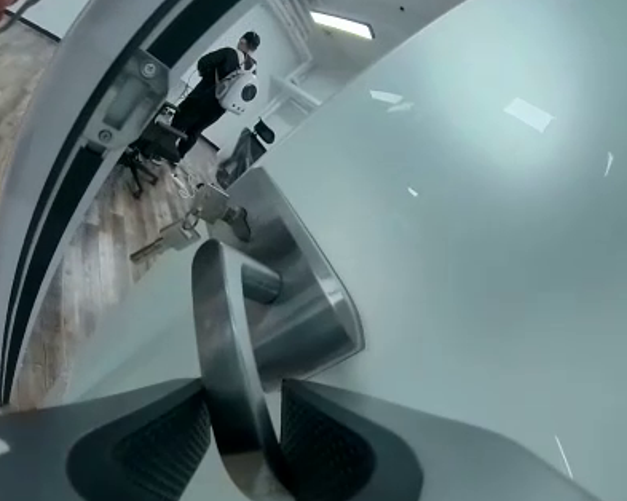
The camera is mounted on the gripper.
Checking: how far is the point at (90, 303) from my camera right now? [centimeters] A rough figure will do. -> That's 82 cm.
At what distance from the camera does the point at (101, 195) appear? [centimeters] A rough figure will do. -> It's about 124 cm away.
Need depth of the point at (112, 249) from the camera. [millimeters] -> The point at (112, 249) sits about 1113 mm away.
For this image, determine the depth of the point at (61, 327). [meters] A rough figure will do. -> The point at (61, 327) sits about 0.63 m away.
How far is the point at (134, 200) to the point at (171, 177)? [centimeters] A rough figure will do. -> That's roughly 85 cm.
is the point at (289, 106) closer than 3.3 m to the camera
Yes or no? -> no
